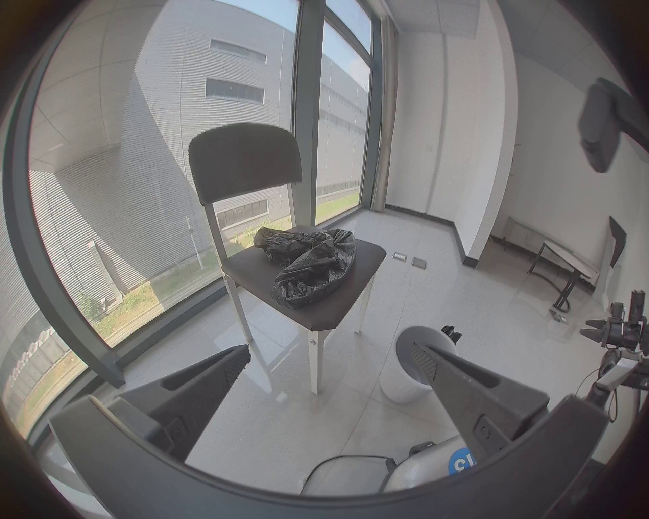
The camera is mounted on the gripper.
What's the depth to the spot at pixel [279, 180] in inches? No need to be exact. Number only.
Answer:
21
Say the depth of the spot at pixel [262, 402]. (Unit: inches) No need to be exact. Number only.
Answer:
20
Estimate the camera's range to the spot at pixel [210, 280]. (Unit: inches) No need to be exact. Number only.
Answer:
36
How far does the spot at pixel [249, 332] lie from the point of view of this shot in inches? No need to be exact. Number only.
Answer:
27
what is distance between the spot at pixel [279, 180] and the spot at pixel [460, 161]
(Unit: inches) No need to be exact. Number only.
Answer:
100
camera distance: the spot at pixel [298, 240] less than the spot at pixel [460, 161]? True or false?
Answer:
True
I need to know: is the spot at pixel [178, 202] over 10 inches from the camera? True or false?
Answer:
True
